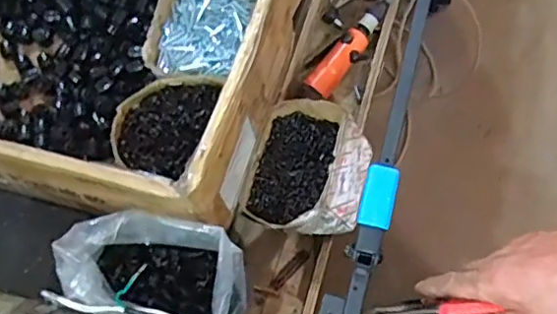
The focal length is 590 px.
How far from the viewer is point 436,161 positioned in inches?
56.54

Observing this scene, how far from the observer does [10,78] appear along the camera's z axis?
2.831ft

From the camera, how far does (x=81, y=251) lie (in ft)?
2.01

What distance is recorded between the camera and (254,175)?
0.76 m

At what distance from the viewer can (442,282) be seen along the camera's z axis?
516 millimetres

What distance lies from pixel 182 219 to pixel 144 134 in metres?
0.16

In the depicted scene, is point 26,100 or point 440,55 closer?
point 26,100

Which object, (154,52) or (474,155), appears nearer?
(154,52)

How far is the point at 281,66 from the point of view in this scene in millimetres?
821

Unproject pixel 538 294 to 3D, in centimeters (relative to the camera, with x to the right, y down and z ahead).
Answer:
(20.3, 10.8, 43.3)

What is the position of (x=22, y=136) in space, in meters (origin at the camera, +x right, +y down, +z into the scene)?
(-0.334, -0.026, 0.822)

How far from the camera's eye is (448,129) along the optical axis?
145.4 centimetres

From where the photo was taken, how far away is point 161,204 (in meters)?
0.62

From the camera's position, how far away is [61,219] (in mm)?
806

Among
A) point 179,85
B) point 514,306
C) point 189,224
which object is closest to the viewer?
point 514,306

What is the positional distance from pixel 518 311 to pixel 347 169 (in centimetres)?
30.5

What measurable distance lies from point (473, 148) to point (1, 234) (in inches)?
42.48

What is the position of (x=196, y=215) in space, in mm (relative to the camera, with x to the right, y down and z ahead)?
(-86, 62, 635)

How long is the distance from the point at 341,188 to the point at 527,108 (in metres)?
1.05

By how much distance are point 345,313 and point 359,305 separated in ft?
0.05

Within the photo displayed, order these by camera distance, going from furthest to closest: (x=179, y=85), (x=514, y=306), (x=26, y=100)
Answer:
1. (x=26, y=100)
2. (x=179, y=85)
3. (x=514, y=306)

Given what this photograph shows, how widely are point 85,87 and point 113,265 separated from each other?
0.891ft

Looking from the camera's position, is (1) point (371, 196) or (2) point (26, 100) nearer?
(1) point (371, 196)
